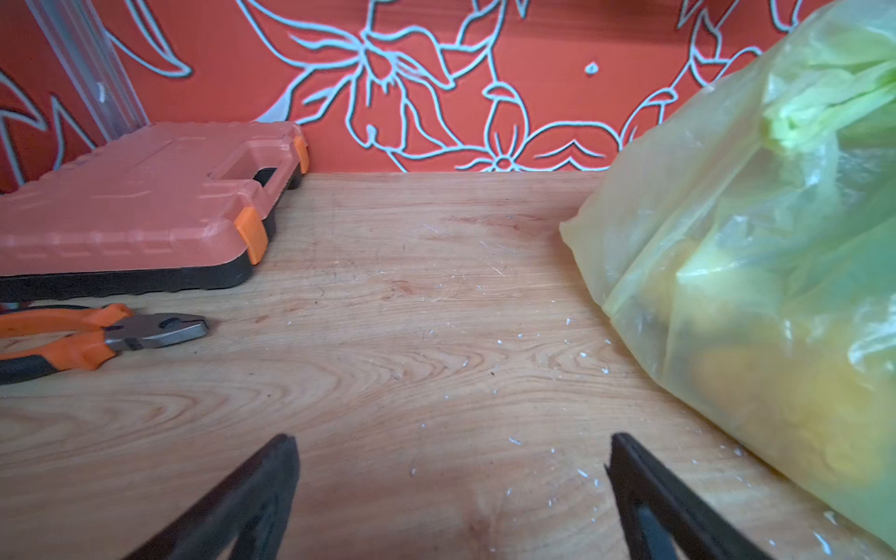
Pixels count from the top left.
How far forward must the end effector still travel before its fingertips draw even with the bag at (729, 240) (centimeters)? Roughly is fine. Around 9 centimeters.
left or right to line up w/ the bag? Right.
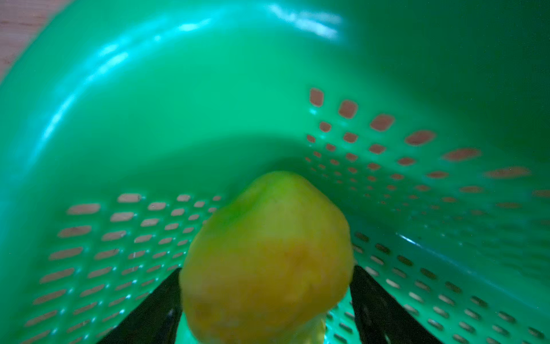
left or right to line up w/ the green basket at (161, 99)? Left.
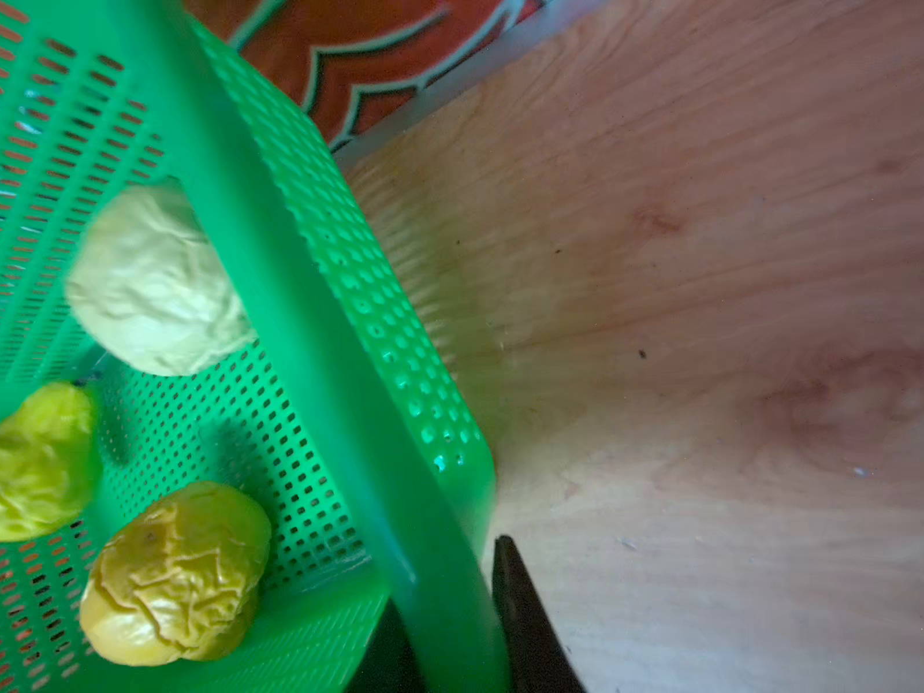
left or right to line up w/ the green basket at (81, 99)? Left.
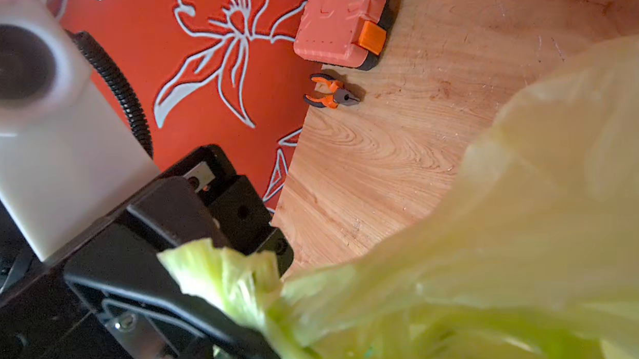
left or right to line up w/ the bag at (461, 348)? Right.
